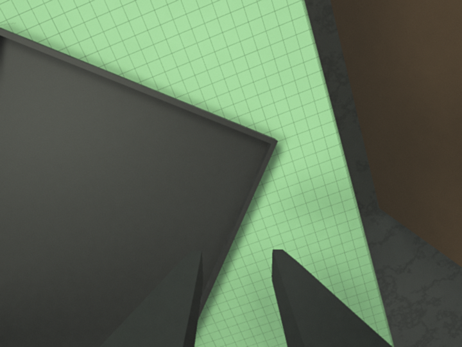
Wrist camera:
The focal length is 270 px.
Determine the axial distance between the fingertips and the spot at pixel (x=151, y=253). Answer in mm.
75 mm
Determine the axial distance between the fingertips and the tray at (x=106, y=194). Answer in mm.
73 mm
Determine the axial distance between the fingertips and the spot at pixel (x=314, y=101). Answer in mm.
77 mm
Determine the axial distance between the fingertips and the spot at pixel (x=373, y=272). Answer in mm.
82 mm
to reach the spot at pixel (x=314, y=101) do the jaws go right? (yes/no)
yes
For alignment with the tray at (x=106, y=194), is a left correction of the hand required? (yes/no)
yes
